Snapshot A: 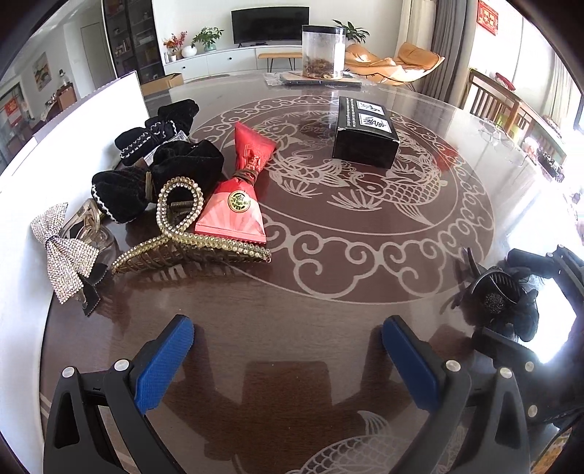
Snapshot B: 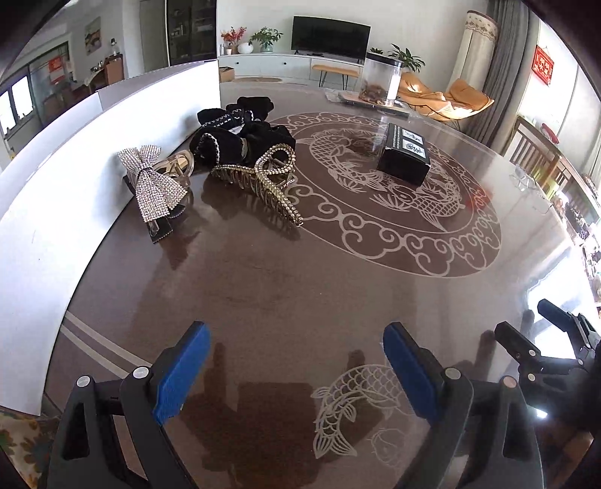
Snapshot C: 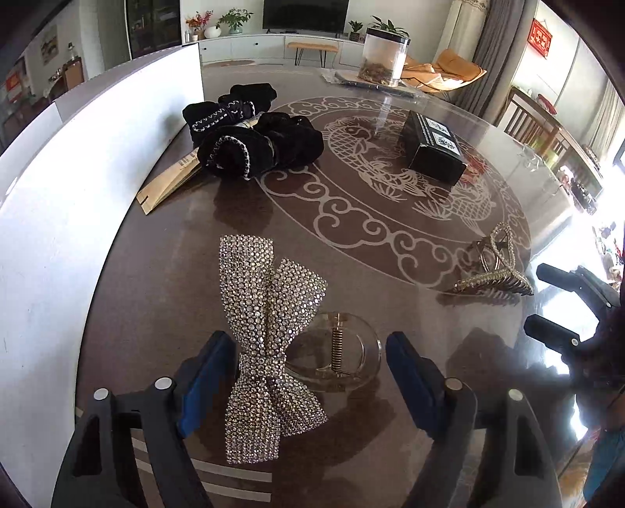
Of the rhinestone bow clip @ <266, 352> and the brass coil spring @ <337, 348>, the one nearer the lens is the rhinestone bow clip.
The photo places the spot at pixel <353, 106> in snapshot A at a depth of 19.7 centimeters.
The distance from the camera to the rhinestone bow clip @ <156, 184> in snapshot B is 14.5 centimeters.
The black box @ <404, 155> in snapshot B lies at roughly 21.7 centimeters from the camera.
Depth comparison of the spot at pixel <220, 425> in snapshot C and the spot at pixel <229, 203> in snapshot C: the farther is the spot at pixel <229, 203> in snapshot C.
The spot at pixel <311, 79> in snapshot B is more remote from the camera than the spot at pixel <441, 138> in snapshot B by 172.9 centimeters.
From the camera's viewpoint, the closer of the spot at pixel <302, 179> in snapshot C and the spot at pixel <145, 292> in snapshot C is the spot at pixel <145, 292> in snapshot C.
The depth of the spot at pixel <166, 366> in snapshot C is 11.1 centimeters.
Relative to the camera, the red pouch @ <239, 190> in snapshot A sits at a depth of 13.3 centimeters.
